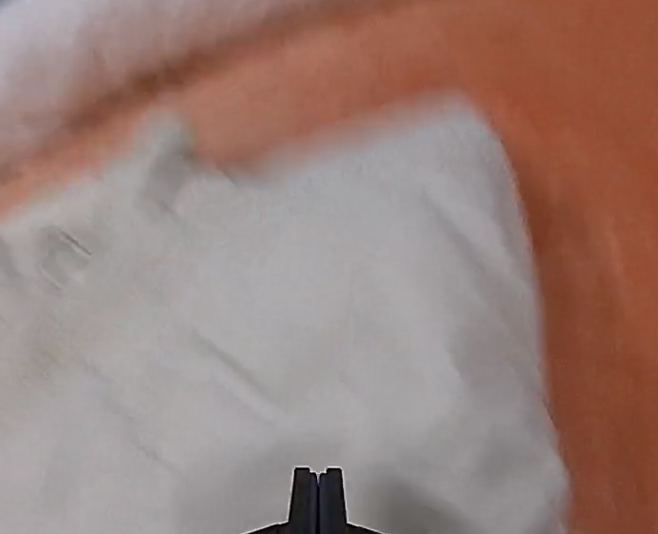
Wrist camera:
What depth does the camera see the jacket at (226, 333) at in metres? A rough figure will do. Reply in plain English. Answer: In this image, the depth of the jacket at (226, 333) is roughly 0.21 meters.
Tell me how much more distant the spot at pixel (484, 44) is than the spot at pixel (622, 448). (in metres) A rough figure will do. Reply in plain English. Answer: Along the optical axis, the spot at pixel (484, 44) is offset behind the spot at pixel (622, 448) by 0.24 meters.
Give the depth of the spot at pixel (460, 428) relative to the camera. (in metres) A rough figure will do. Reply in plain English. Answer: The spot at pixel (460, 428) is at a depth of 0.14 meters.
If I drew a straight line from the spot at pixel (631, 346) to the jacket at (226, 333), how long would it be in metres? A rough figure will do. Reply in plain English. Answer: Taking depth into account, the spot at pixel (631, 346) and the jacket at (226, 333) are 0.14 meters apart.
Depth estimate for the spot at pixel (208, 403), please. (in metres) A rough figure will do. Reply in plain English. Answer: The spot at pixel (208, 403) has a depth from the camera of 0.19 meters.
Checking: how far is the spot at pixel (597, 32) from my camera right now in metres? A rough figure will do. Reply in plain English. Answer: The depth at the spot at pixel (597, 32) is 0.35 meters.
